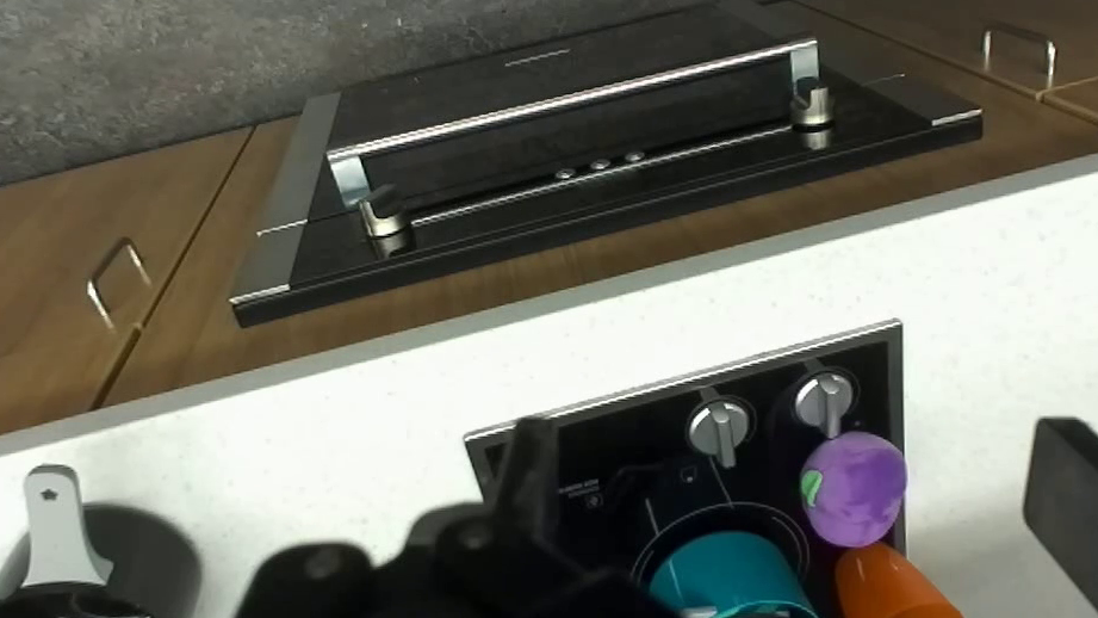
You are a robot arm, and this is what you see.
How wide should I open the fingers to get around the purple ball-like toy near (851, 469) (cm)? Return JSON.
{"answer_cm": 6.6}
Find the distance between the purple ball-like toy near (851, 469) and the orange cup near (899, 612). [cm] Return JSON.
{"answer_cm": 11.6}
